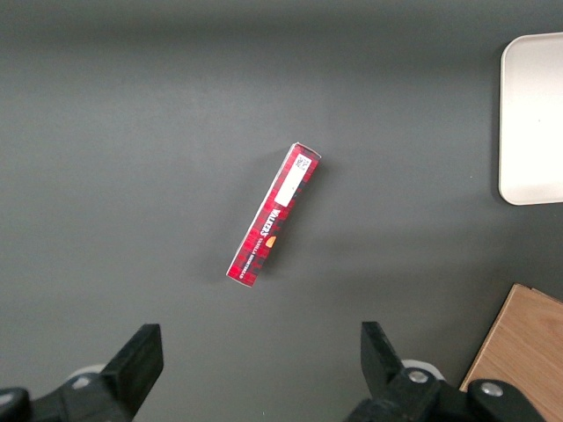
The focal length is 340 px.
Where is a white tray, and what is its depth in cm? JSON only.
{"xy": [530, 178], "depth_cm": 56.1}
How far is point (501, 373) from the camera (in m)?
0.56
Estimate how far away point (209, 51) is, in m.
0.53
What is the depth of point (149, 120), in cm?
54.2
